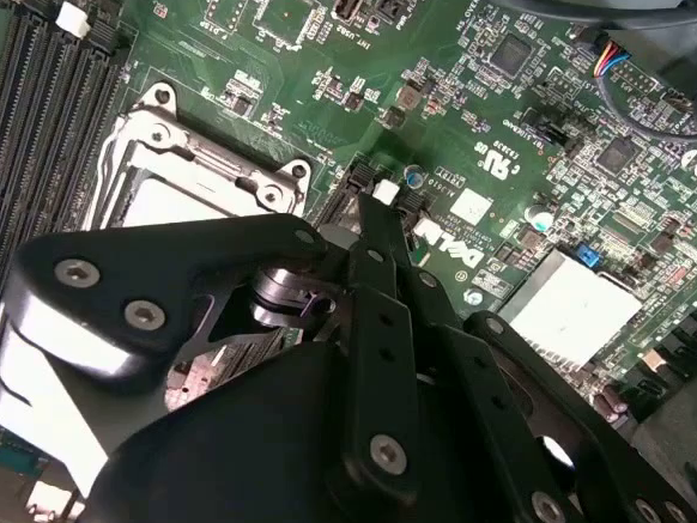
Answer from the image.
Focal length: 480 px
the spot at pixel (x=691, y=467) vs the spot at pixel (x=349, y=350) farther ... spot at pixel (x=691, y=467)
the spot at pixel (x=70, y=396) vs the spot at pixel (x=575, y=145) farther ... spot at pixel (x=575, y=145)
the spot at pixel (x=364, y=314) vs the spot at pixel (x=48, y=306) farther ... spot at pixel (x=364, y=314)
